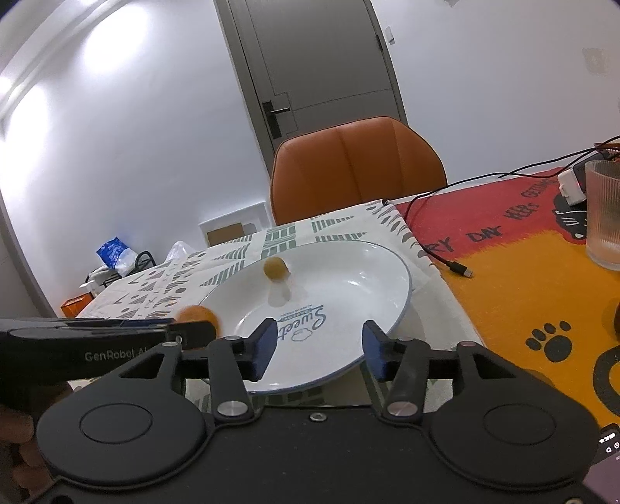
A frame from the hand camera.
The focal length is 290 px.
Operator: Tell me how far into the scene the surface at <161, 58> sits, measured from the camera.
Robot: ~1.28 m
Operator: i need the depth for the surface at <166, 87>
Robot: ~1.37 m
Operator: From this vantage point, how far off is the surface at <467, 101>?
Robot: ~0.86 m
